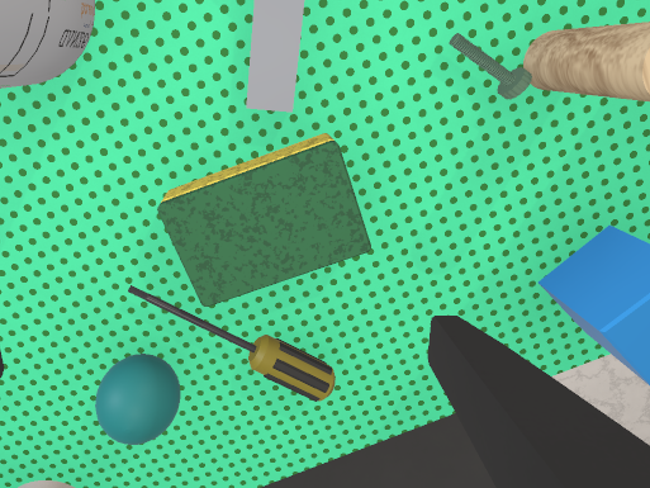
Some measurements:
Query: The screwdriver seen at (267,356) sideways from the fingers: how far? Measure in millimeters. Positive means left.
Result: -14
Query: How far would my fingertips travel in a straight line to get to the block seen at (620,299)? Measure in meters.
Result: 0.202
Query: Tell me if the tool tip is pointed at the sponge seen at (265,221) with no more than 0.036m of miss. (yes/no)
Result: Yes.
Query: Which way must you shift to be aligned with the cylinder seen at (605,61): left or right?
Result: right
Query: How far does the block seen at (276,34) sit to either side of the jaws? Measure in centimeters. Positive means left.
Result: -1.8
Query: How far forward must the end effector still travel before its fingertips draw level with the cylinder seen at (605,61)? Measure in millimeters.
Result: 81
